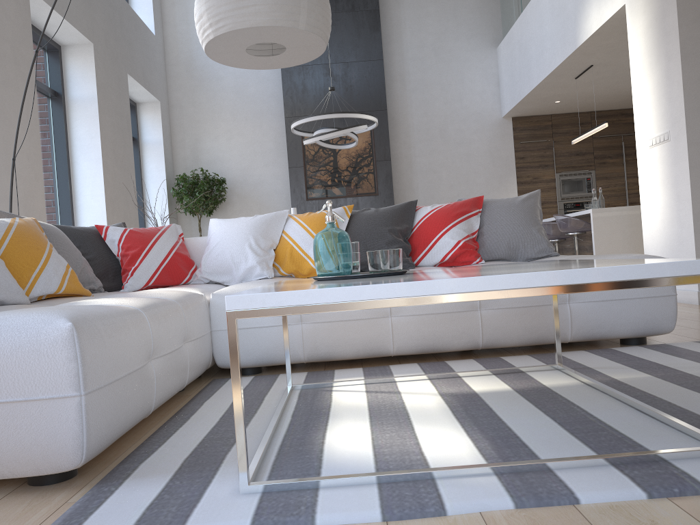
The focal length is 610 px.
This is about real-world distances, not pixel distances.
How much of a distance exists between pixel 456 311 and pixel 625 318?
778 millimetres

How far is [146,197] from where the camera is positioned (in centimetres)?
869

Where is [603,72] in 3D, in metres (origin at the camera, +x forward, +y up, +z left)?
(7.15, 2.24, -2.99)

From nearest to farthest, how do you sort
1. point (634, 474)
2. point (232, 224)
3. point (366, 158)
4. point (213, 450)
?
point (634, 474)
point (213, 450)
point (232, 224)
point (366, 158)

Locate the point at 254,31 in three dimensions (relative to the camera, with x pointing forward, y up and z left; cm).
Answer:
(246, 94, 39)

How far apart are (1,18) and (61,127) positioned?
1.80 meters

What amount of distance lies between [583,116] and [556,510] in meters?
9.04

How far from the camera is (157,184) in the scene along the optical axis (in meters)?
8.69

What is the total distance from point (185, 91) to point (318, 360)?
739 cm

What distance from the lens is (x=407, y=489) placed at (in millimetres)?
1273

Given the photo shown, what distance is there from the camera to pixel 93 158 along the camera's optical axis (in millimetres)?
6388

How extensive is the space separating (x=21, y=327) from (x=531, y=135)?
8746 mm

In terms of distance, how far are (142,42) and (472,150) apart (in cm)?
490

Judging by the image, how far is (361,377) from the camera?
253cm

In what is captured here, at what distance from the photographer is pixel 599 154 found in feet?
30.1

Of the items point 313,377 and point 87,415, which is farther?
point 313,377

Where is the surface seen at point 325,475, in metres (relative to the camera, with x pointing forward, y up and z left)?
(1.39, -0.49, 0.06)

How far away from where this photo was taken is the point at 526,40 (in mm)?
7779

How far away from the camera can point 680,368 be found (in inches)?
88.1

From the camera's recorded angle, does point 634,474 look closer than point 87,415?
Yes

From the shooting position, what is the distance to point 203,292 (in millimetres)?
2847

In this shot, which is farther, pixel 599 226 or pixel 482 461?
pixel 599 226

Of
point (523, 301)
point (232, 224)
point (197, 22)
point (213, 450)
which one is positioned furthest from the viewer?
point (232, 224)
